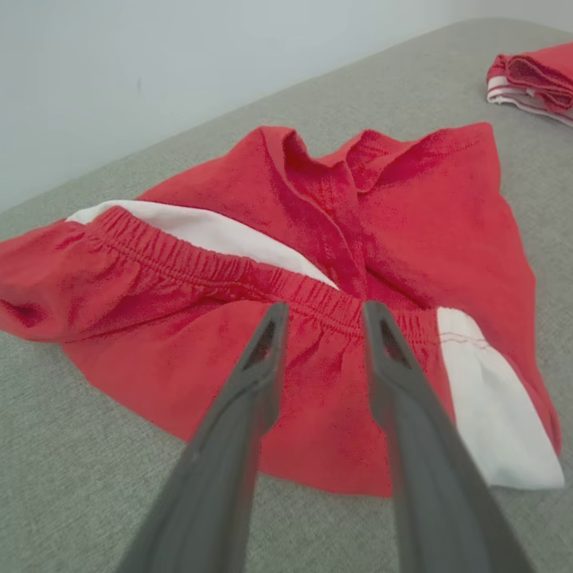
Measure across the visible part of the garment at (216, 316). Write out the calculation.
Actual span ≈ 27.6 cm
Endpoints: (2, 328), (533, 300)
Span in pixels = sqrt((533 - 2)^2 + (328 - 300)^2) = 532 px
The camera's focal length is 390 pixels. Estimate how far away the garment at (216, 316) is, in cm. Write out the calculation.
Depth = focal length * actual span / span in pixels = 390 * 27.6 / 532 = 20.2 cm
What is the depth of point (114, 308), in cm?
18.8
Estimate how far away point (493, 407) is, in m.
0.160
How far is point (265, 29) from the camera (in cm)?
50.6
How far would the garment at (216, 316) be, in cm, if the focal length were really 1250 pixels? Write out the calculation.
Depth = focal length * actual span / span in pixels = 1250 * 27.6 / 532 = 64.8 cm
